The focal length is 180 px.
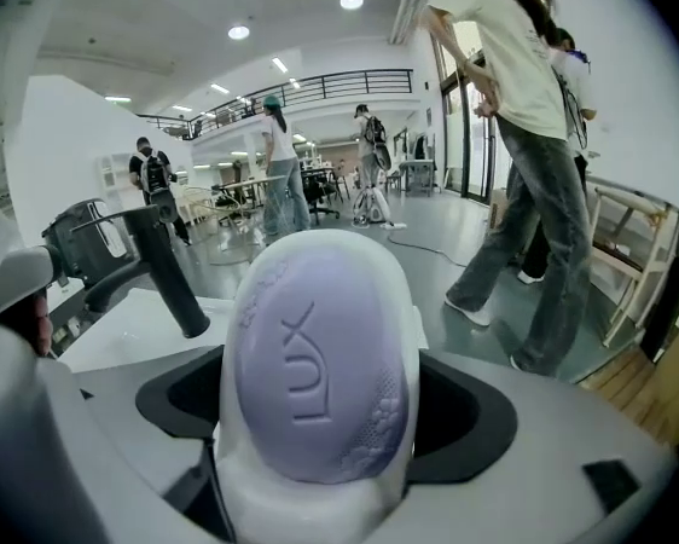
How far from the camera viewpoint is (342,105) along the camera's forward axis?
152.10 inches

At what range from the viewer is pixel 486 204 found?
272.1 centimetres

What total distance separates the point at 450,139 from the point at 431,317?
15.043 feet

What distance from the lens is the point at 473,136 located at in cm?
254.5

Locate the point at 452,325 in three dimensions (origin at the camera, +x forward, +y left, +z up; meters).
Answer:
(0.765, -0.518, -0.248)

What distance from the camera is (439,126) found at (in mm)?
3292

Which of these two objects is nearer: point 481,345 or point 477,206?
point 481,345

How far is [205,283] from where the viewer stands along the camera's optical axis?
3.977 feet

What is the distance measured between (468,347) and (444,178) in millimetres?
4614

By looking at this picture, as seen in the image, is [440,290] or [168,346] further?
[440,290]

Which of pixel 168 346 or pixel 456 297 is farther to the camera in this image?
pixel 456 297

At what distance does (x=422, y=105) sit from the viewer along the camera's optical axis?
3491 mm

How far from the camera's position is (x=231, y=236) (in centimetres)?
222.0

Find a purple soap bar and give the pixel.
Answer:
(318,365)

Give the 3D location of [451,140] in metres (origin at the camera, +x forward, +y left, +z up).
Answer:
(3.274, -2.624, 2.911)

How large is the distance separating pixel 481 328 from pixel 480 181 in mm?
3404

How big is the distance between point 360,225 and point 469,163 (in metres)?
2.990

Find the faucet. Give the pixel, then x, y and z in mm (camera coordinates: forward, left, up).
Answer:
(161,268), at (160, 211, 0)

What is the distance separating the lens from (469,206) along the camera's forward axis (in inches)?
106.31
